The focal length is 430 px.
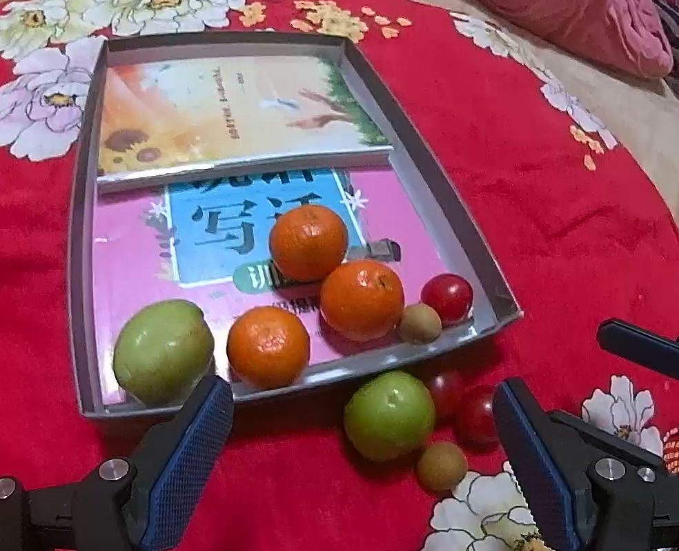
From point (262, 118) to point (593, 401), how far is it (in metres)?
0.299

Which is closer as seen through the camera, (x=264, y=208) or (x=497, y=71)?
(x=264, y=208)

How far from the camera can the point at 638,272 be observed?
0.316 meters

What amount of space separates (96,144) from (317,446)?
0.230m

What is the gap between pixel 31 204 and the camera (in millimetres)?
211

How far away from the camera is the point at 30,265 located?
0.649ft

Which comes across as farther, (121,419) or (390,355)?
(390,355)

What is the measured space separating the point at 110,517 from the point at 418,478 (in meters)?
0.168

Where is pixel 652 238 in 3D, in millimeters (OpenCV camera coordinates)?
(325, -38, 356)

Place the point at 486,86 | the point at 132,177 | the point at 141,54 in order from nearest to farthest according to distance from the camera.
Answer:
the point at 132,177
the point at 141,54
the point at 486,86

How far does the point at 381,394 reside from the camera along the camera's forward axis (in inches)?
6.98

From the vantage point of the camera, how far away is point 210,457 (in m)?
0.100

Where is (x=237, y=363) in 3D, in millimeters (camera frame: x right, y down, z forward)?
(-45, 39, 181)

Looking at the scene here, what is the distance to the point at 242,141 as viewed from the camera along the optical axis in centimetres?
27.2

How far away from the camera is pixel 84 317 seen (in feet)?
0.589

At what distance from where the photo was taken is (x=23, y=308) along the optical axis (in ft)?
0.616

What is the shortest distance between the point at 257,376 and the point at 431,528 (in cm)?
11.6
